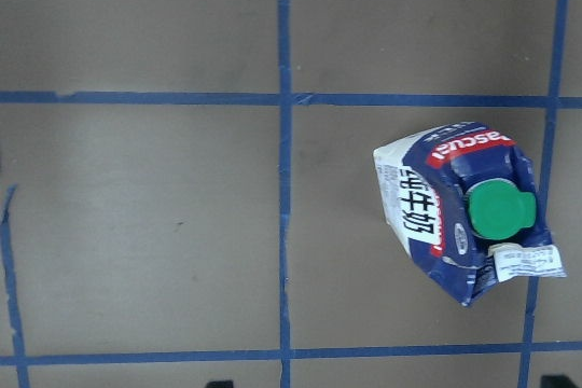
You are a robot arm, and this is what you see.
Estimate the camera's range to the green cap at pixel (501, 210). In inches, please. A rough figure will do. Measured from the camera, the green cap at pixel (501, 210) is 10 inches away.
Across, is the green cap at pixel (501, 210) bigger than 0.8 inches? yes
